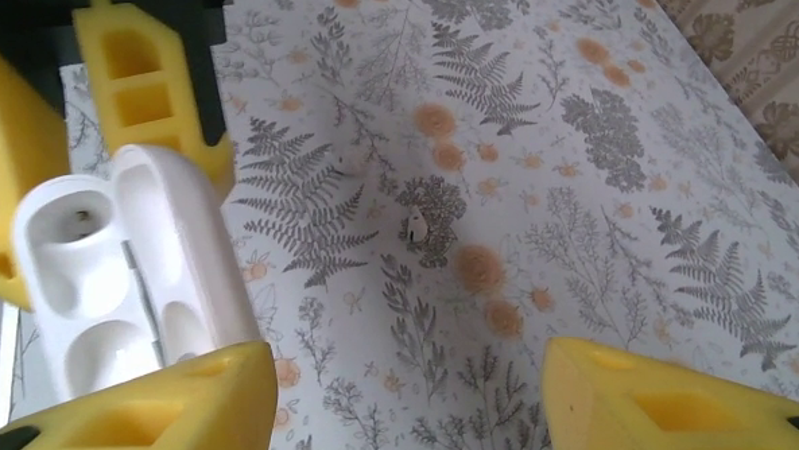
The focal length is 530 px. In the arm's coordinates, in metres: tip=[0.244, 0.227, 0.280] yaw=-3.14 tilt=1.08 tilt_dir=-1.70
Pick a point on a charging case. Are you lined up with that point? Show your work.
Charging case: pixel (125, 259)
Where the gripper would land if it went straight down: below the picture
Gap right in the picture ≈ -0.055 m
Gap up in the picture ≈ 0.020 m
Picture right, in the arm's axes = (cos(yaw), sin(yaw)) = (cos(-3.14), sin(-3.14)) = (-1.000, -0.002)
Picture up, in the arm's axes = (-sin(yaw), cos(yaw)) = (0.002, -1.000)
Move = gap right · picture right + gap up · picture up = -0.055 · (-1.000, -0.002) + 0.020 · (0.002, -1.000) = (0.055, -0.020) m
Goal = tip + move = (0.244, 0.227) + (0.055, -0.020) = (0.299, 0.207) m
Length of the move = √(0.055² + (-0.020)²) = 0.059 m
Lined up (within 0.02 m)? 0.059 ≥ 0.02, so no
